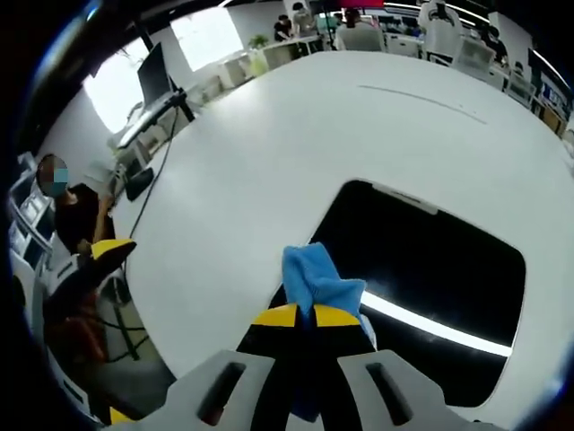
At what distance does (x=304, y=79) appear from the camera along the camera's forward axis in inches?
16.84

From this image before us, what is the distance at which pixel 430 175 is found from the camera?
17.0cm

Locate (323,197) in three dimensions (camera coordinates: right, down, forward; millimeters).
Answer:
(27, -23, 189)

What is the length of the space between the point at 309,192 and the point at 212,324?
6.50 inches

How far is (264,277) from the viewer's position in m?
0.159

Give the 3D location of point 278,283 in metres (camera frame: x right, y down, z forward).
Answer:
(-0.015, 0.053, 0.152)

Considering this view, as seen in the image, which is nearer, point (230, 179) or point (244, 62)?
point (230, 179)

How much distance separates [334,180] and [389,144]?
97mm

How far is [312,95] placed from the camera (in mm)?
340

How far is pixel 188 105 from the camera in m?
0.651

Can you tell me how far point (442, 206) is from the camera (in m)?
0.148

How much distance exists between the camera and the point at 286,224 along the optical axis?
0.183m

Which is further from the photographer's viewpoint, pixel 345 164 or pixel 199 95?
pixel 199 95

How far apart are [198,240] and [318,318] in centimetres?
17.3

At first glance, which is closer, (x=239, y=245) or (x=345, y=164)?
(x=239, y=245)

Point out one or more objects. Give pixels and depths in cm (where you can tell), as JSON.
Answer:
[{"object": "dark rectangular mirror", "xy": [430, 278]}, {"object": "monitor", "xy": [154, 67]}, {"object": "blue cleaning cloth", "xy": [314, 278], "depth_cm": 11.4}, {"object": "round white table", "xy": [296, 144], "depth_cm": 25.0}, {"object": "seated person", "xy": [76, 215]}]

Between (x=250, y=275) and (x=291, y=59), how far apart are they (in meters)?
4.475

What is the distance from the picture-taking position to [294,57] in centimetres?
299.6
